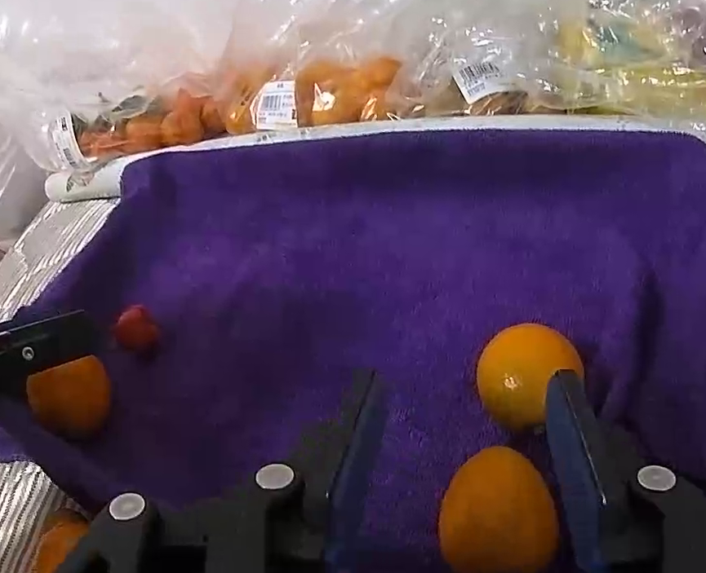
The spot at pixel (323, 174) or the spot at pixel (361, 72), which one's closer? The spot at pixel (323, 174).
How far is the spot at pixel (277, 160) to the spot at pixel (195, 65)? 20.5 centimetres.
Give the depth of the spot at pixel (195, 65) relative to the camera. 41.2 centimetres.
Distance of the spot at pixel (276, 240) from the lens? 27.4 centimetres.
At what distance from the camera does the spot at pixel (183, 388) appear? 22.0 centimetres.
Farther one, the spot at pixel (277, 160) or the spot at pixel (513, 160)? The spot at pixel (277, 160).
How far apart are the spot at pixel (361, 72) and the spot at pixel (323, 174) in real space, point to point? 10.4 centimetres.
